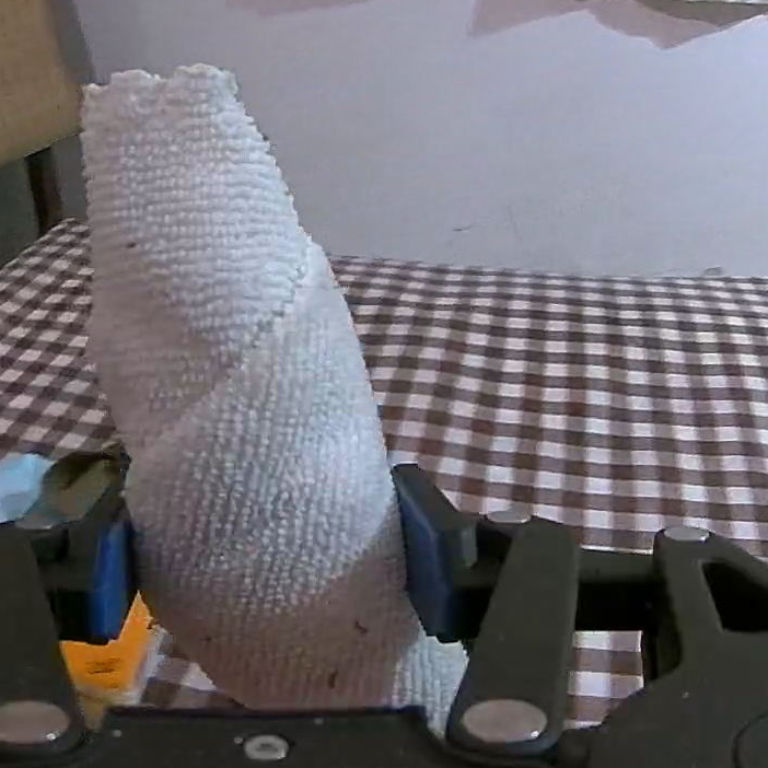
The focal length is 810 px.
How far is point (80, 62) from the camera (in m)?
1.28
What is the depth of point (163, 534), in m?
0.10
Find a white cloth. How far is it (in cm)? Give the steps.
Pixel: (227, 355)
Edge pixels: (129, 452), (366, 372)
Size in pixels = √((366 - 129)² + (452 - 372)²) = 250 px
Actual size ≈ 3.4 cm
Distance = focal length · actual size / size in pixels = 810 · 3.4 / 250 = 11.0 cm
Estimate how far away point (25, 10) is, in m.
1.05
